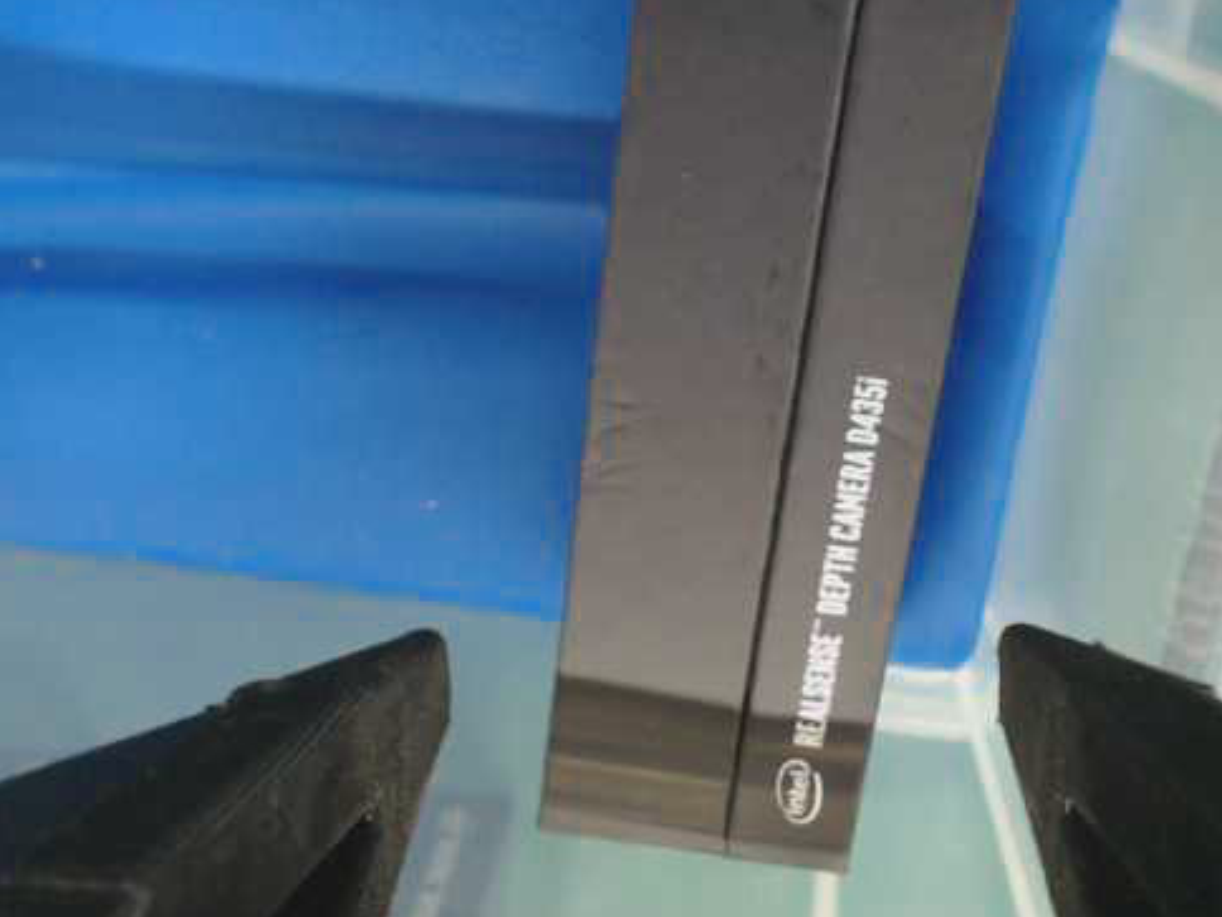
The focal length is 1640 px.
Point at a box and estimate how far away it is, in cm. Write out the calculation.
Pixel: (781, 405)
Opposite edges: (592, 383), (936, 425)
Apparent size = √((936 − 592)² + (425 − 383)²) = 347 px
Physical size ≈ 5.2 cm
Depth = focal length × physical size ÷ apparent size = 1640 × 5.2 ÷ 347 = 24.6 cm
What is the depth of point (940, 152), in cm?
23.2
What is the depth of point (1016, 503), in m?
0.344
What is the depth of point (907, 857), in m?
0.310
